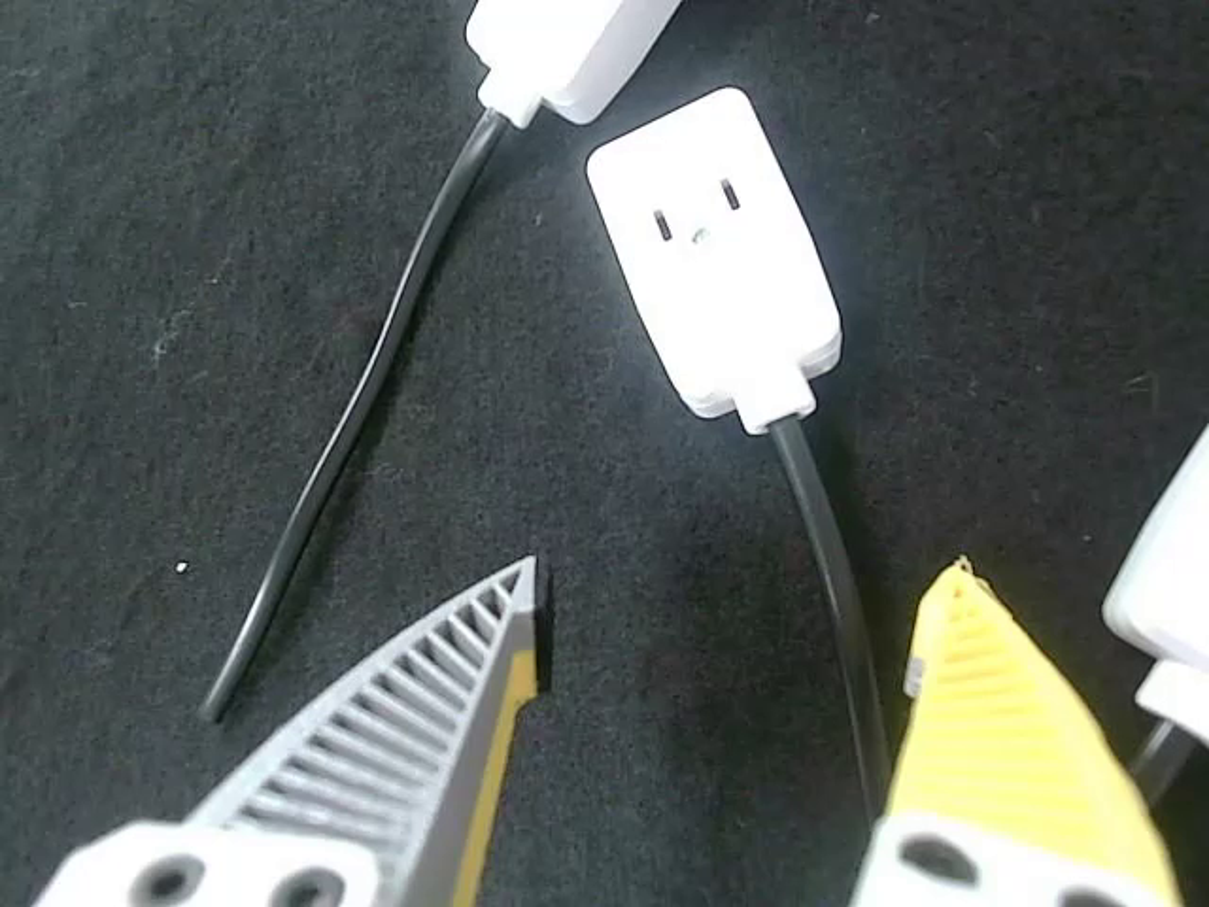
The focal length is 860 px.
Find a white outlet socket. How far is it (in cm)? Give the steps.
Position in the image: (716, 246)
Opposite edges: (637, 306), (807, 233)
Size in pixels = √((807 - 637)² + (306 - 233)²) = 185 px
True size ≈ 3.0 cm
Depth = focal length × true size / size in pixels = 860 × 3.0 / 185 = 13.9 cm
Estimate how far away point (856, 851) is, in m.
0.136
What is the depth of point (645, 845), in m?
0.146
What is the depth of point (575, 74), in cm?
16.6
